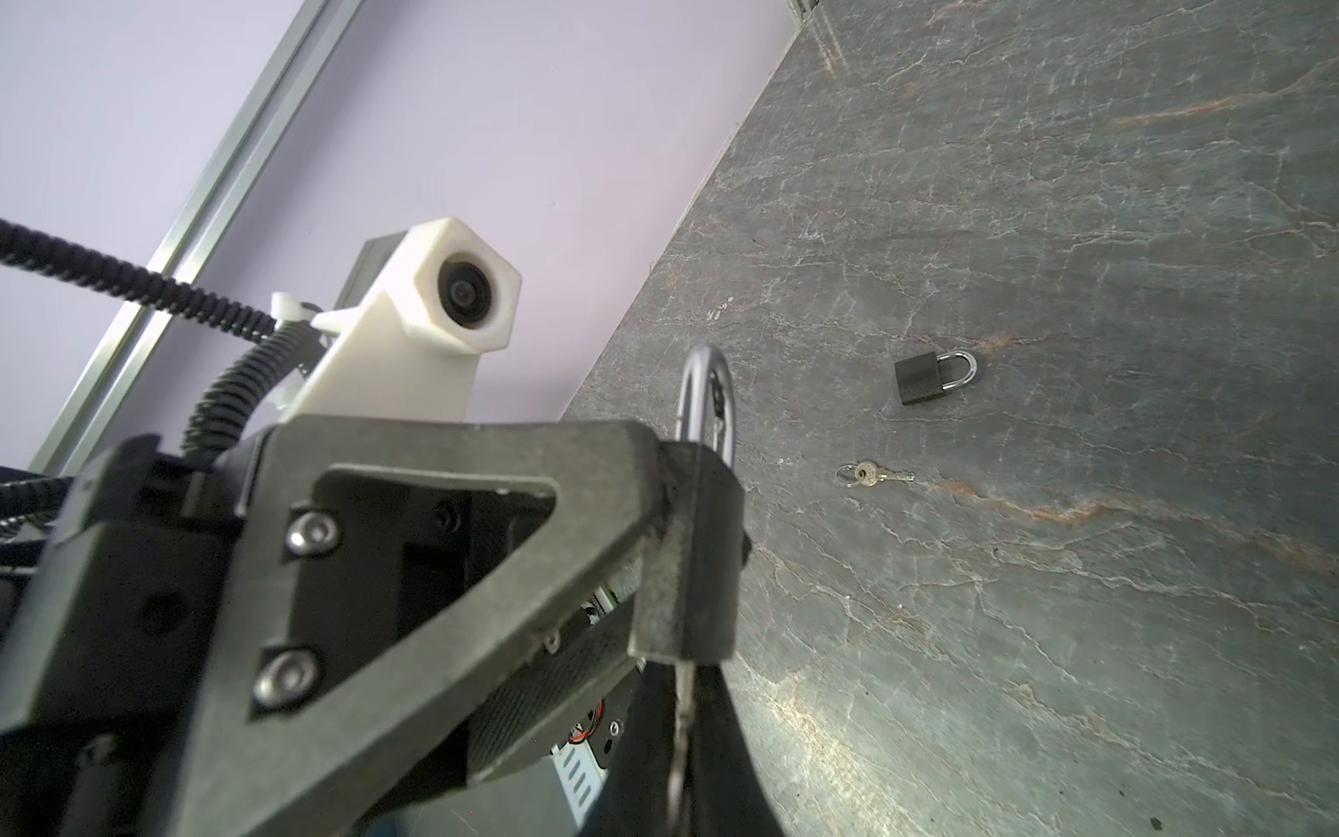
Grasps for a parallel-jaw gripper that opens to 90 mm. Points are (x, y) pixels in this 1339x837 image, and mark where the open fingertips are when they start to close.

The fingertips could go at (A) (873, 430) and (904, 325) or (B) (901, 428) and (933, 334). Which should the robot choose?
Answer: B

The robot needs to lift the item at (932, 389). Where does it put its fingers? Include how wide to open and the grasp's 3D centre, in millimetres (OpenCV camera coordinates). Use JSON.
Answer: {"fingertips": [[928, 344], [946, 411]], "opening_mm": 53, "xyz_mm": [188, -18, 339]}

